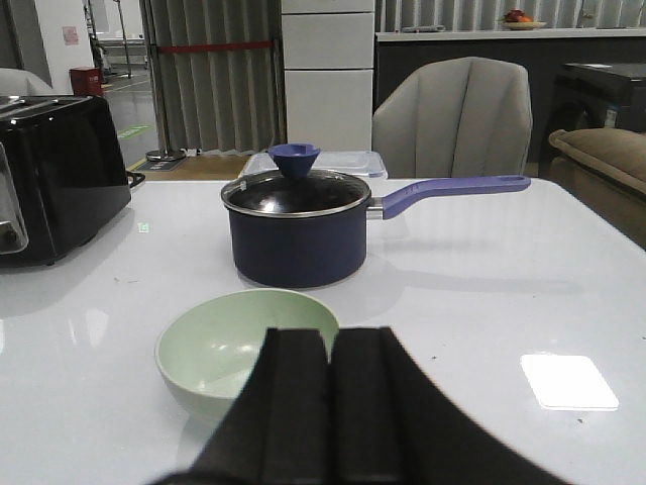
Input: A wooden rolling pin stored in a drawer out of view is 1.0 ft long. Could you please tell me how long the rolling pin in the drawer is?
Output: It is 1.0 ft long.
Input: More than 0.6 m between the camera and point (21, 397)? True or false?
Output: False.
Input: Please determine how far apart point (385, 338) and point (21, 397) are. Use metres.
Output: 0.393 m.
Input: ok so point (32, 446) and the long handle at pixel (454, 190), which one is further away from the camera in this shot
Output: The long handle at pixel (454, 190).
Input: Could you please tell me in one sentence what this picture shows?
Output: It shows a white tabletop with a dark blue lidded pot and a pale green bowl, with part of a dark gripper at the bottom edge.
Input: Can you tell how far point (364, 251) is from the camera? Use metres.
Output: 0.604 m.
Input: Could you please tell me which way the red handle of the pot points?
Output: The pot's handle is actually purple-blue, and it points to the right.
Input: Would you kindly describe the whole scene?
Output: A glossy white table holds a pale green bowl near the front and a dark blue pot with a lid and a long purple-blue handle behind it. A black appliance stands on the left, and a brown cushion-like item is at the right edge. Behind the table are a light upholstered chair, grey curtains and white cabinet panels.
